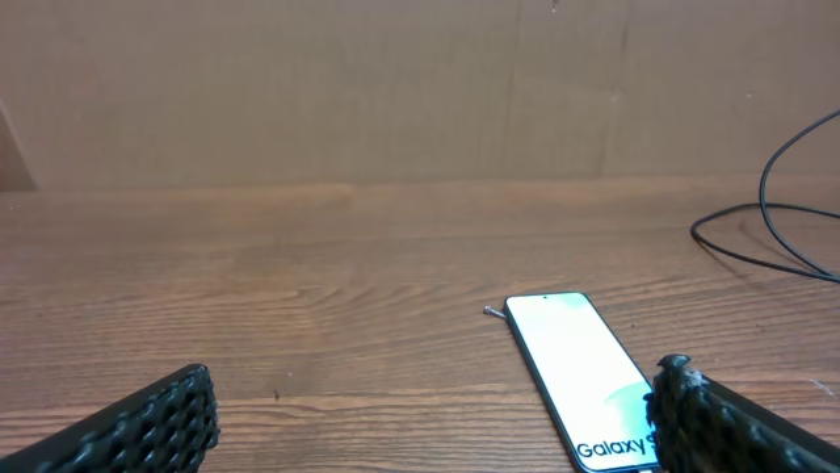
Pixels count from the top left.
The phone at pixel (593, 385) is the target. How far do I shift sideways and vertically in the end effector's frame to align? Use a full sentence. In the tool frame, pointing the fingers straight at the phone at pixel (593, 385) calls for a shift of 12 cm right and 15 cm down.
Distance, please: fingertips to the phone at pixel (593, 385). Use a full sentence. The Euclidean distance from the gripper fingertips to the phone at pixel (593, 385) is 24 cm.
